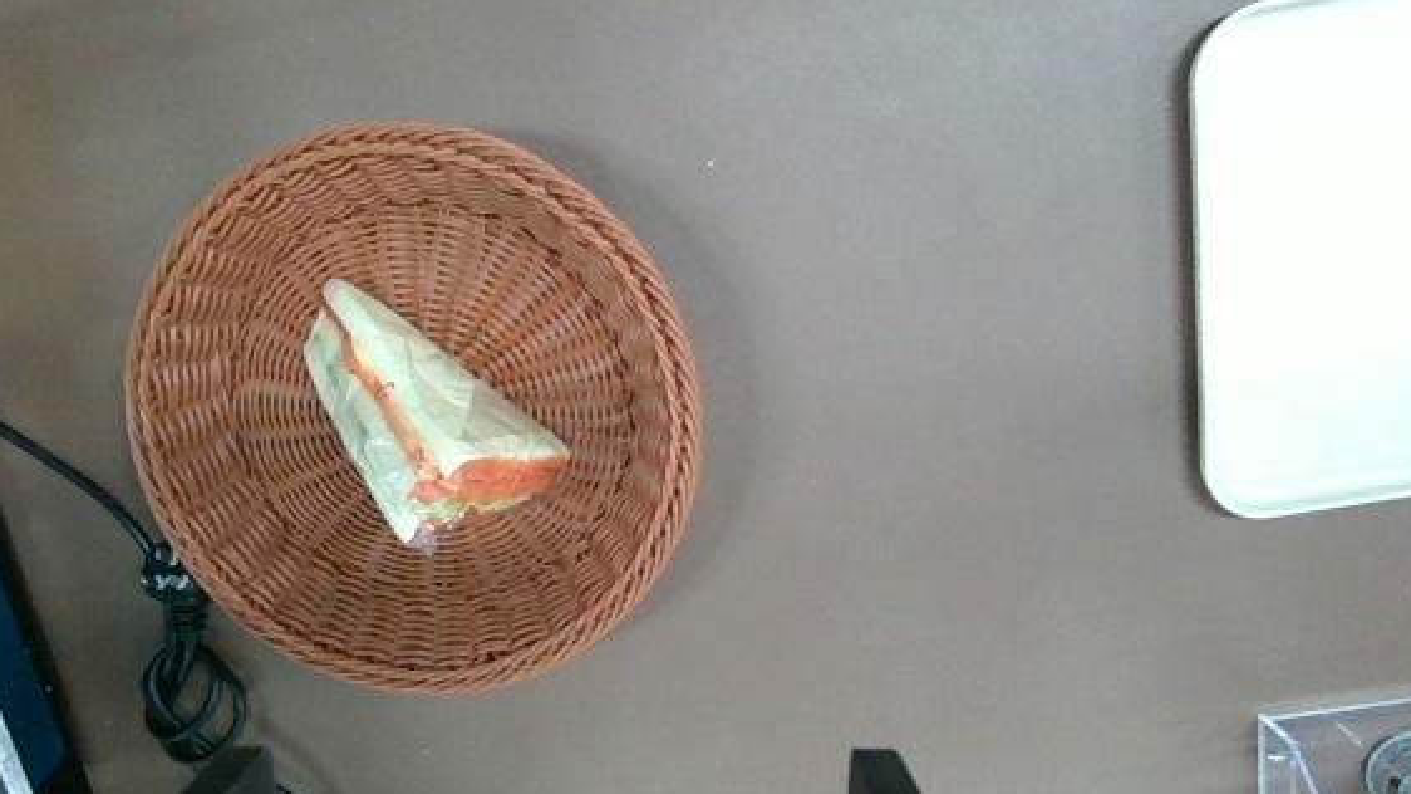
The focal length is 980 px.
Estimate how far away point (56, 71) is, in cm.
50.1
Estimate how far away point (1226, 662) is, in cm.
56.0
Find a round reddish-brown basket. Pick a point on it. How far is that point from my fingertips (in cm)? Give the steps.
Where the fingertips would meet: pixel (569, 765), depth: about 16.3 cm
Round reddish-brown basket: pixel (237, 566), depth: about 52.4 cm
Forward = object depth - fingertip depth = 52.4 - 16.3 = 36.1 cm
Right of the fingertips: about -20.6 cm
Down from the fingertips: about 0.9 cm
Distance = sqrt(forward^2 + right^2 + down^2) = sqrt(36.1^2 + (-20.6)^2 + 0.9^2) = 41.6 cm
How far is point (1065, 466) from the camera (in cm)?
53.4
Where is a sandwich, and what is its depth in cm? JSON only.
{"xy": [433, 415], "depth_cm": 43.8}
